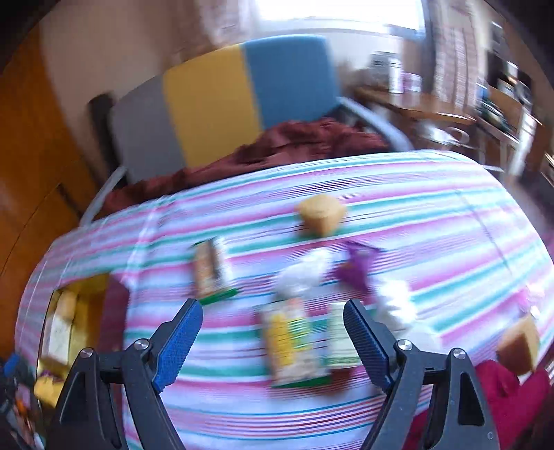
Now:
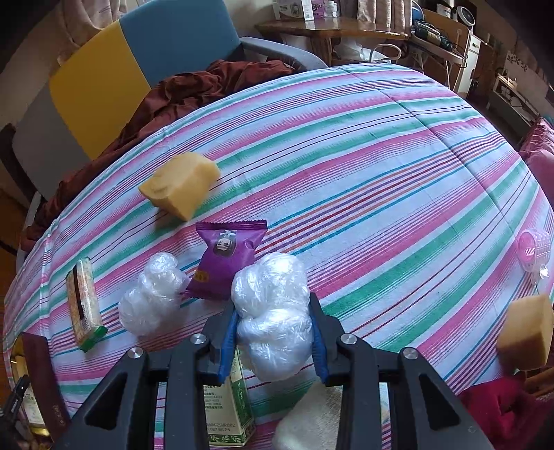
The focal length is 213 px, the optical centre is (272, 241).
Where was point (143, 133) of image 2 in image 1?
[274, 162]
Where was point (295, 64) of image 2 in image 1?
[389, 140]
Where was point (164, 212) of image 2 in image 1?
[305, 227]
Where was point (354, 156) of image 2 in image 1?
[426, 224]
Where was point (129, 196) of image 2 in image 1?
[272, 206]
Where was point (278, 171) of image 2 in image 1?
[383, 223]
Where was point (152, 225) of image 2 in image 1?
[295, 232]
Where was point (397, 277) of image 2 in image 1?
[440, 292]
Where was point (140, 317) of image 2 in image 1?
[298, 281]
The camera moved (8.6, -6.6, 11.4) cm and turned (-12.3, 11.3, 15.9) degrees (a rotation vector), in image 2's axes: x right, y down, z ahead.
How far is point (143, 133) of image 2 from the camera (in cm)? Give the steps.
In image 1: (274, 162)
Lens distortion: too large to triangulate
Depth ≈ 30.6 cm
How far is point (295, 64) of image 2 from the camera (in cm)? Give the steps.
In image 1: (389, 140)
Lens distortion: too large to triangulate
Depth ≈ 36.9 cm
